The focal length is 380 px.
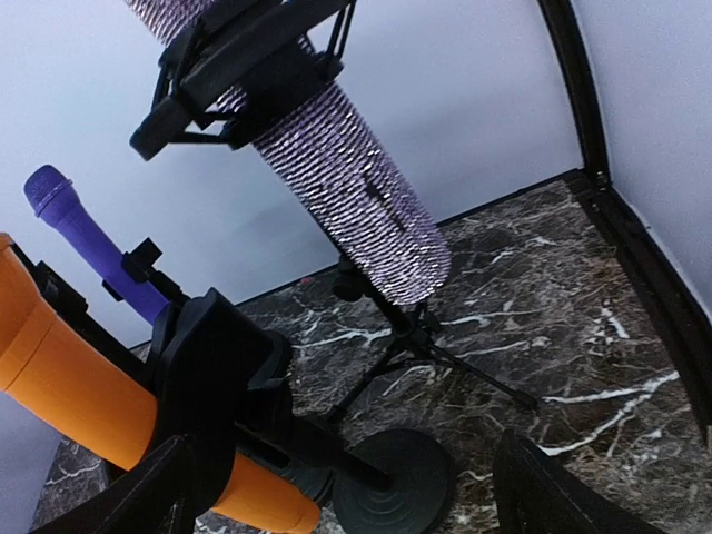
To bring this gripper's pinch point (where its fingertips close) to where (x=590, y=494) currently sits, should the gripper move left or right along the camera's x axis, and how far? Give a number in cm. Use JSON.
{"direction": "right", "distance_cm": 5.0}

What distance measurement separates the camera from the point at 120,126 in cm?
44.9

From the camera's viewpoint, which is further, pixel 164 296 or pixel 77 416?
pixel 164 296

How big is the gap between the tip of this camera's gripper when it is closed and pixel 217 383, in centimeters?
8.4

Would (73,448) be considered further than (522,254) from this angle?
Yes

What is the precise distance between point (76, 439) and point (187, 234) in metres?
0.506

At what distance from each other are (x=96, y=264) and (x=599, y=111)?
0.585m

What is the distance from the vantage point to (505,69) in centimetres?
37.4

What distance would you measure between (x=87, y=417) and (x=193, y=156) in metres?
0.447

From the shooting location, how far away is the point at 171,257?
0.607m

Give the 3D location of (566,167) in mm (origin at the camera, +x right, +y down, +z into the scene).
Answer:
(300, -136, 446)

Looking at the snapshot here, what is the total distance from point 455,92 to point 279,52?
363 mm

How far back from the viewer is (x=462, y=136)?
0.437 m

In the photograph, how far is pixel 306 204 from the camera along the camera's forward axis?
0.476ft

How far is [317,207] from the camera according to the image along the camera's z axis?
0.141 m

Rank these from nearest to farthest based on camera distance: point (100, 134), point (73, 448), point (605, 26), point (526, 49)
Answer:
1. point (605, 26)
2. point (526, 49)
3. point (100, 134)
4. point (73, 448)

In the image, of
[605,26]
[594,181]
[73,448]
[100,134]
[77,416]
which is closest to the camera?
[77,416]

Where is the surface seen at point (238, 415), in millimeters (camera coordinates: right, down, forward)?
(-53, 73, 174)

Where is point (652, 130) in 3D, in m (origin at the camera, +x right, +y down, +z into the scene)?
(0.298, -0.133, 0.269)

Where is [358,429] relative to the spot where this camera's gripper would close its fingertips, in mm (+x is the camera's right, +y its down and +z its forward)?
(12, 105, 254)

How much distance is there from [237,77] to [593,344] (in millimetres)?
326

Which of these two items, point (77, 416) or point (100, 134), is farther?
point (100, 134)

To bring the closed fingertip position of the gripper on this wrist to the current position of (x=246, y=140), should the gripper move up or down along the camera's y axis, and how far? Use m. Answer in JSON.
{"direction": "up", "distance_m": 0.095}

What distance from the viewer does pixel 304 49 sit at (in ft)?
0.355

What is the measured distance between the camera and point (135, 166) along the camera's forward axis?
493 millimetres

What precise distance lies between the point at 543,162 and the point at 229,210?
1.457 ft

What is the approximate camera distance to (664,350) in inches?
9.05
